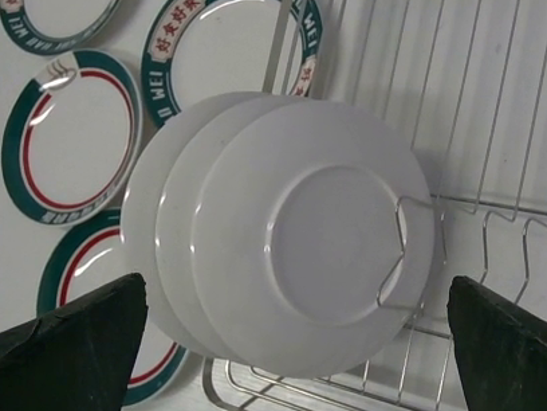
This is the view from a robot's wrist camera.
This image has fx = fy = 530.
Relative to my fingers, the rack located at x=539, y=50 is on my right.
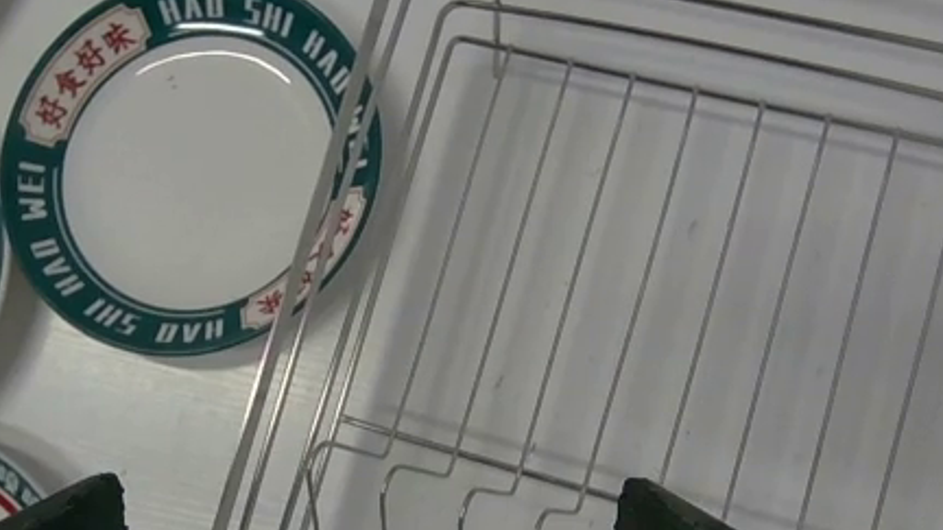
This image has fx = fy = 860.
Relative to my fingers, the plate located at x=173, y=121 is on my left.
